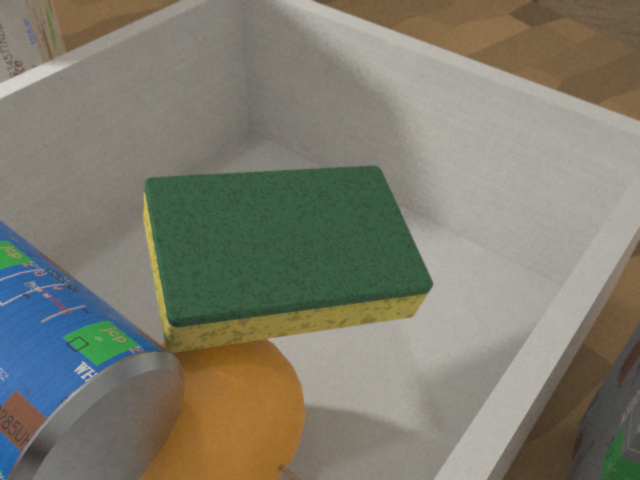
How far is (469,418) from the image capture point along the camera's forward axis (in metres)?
0.338

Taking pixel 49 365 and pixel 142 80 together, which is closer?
pixel 49 365

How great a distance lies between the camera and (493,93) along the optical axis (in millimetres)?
358

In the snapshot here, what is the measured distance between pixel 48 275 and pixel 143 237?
0.200 meters

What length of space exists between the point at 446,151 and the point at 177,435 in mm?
241

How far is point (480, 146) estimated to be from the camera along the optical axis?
384mm

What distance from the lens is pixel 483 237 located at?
1.387 ft

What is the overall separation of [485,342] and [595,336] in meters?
0.068

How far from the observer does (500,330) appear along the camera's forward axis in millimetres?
379

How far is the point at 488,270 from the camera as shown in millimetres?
413

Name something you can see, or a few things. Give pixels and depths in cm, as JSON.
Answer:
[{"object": "sponge", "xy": [278, 254], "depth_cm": 27.1}]

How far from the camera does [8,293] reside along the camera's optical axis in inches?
8.31

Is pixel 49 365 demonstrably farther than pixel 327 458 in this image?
No

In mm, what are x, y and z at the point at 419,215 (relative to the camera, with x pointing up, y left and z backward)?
(17, -69, -448)

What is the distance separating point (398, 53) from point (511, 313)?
0.554ft

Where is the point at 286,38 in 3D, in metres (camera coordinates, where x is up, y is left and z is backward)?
(0.134, 0.022, -0.432)

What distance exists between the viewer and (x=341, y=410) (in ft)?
1.112

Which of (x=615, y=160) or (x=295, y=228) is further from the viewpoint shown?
(x=615, y=160)
